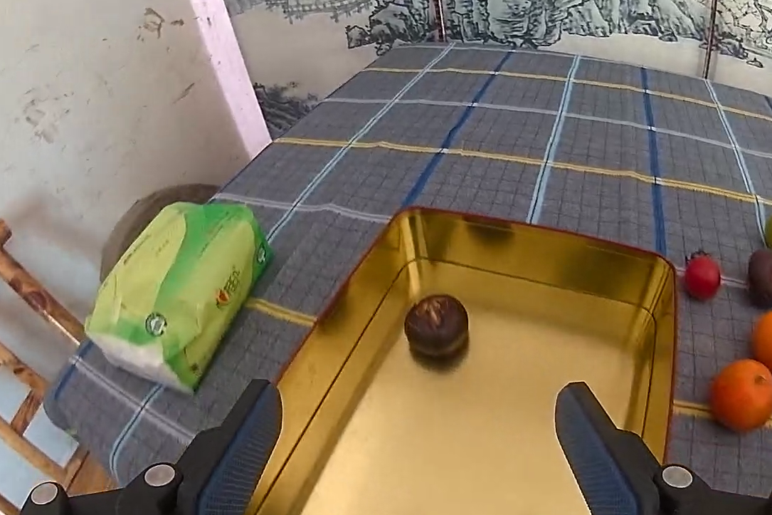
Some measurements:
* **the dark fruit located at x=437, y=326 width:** 4 centimetres.
